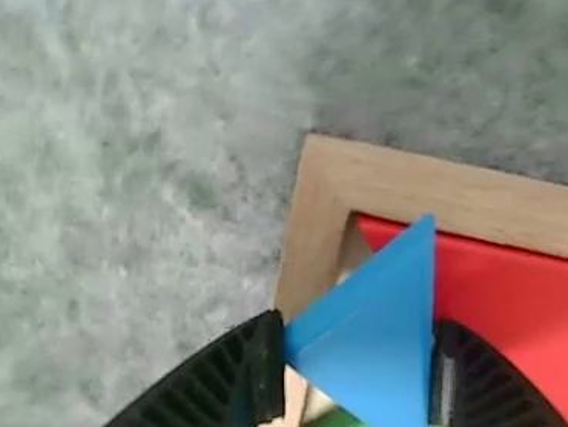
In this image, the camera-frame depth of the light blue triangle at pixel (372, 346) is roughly 11 centimeters.
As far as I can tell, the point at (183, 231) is 13 centimeters from the camera.
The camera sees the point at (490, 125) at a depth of 11 centimeters.
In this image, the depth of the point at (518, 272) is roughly 12 centimeters.
